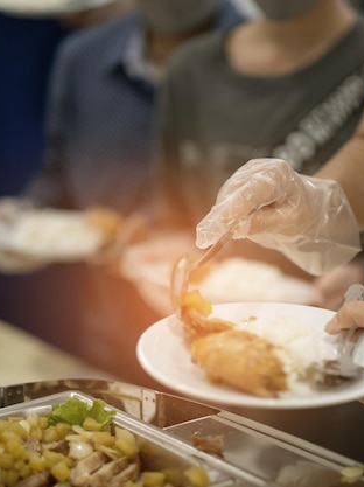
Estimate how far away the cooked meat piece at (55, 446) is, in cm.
106.5
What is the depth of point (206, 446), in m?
1.03
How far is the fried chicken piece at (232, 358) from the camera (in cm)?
92.9
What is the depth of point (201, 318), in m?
1.05
